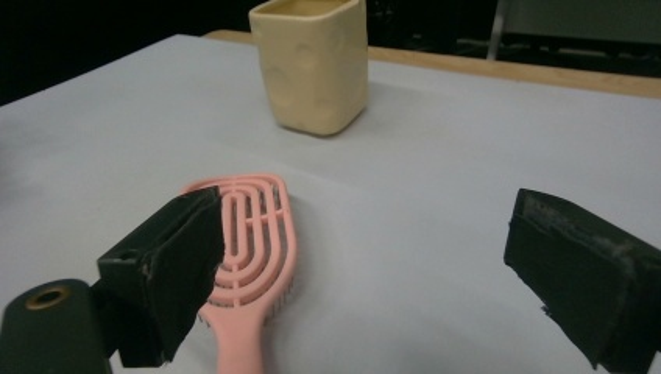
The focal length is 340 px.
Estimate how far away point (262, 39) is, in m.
0.28
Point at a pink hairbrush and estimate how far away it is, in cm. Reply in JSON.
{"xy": [256, 270], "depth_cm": 19.0}
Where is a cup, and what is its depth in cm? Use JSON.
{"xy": [309, 31], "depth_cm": 25.9}
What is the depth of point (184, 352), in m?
0.18
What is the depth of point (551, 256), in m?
0.08
